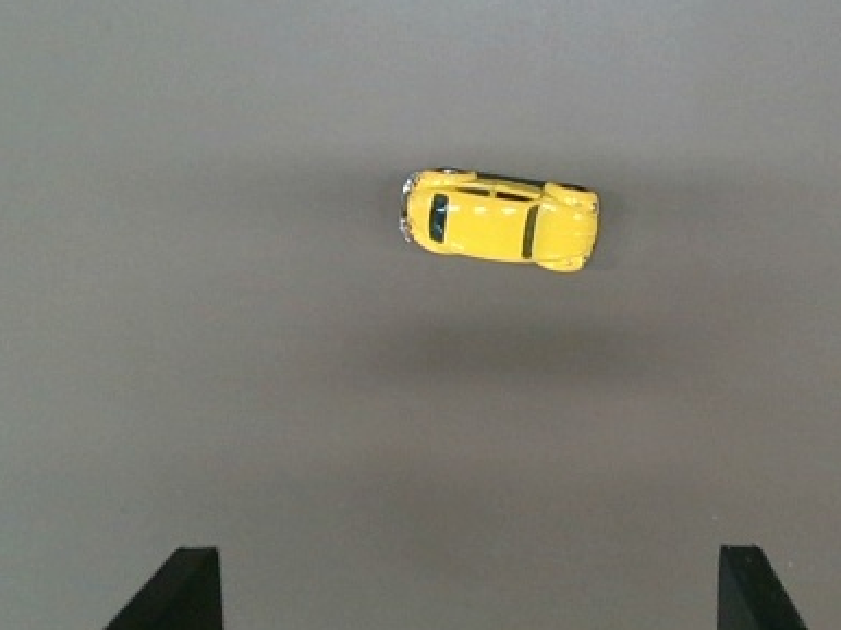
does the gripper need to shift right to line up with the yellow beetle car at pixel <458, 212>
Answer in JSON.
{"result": false}
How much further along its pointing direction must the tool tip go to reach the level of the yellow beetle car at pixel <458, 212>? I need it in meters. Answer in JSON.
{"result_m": 0.288}
